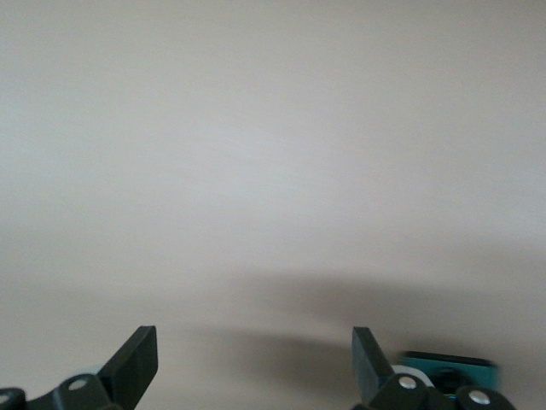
Estimate how far point x=386, y=248 lies from point x=76, y=118 in the physical scene.
About 297 mm.
what's the real distance point x=517, y=174 to point x=149, y=349
About 290 mm.
How far is point x=150, y=219 from me, looking through this camera?
About 290 mm.
